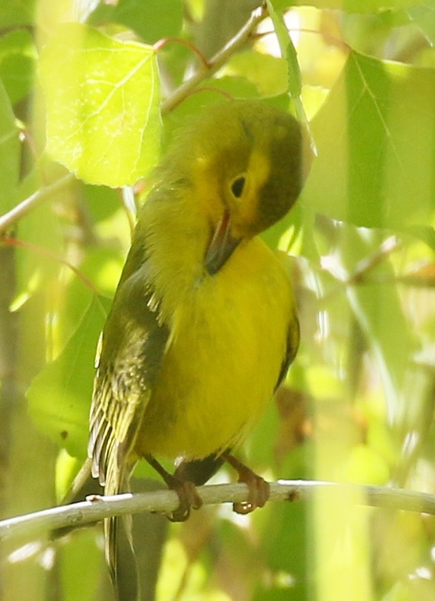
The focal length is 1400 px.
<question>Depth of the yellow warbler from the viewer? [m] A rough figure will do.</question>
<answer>It's about 0.30m away.</answer>
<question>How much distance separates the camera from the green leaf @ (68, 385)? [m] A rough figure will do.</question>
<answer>I'd say 0.31m.</answer>
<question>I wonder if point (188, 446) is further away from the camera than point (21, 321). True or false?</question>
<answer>false</answer>
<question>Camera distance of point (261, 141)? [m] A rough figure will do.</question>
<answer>It's about 0.31m away.</answer>
